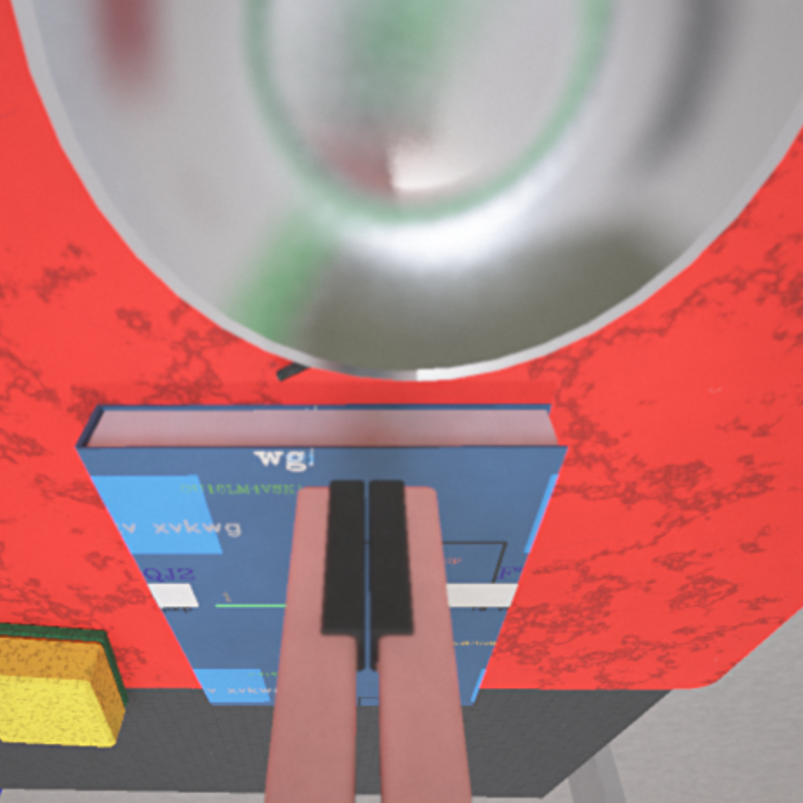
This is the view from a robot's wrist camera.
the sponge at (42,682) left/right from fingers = 15cm left
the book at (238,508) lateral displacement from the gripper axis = 4cm left
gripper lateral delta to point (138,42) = 4cm left
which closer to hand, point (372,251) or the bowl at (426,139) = point (372,251)
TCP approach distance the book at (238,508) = 3cm
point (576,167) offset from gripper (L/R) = 4cm right
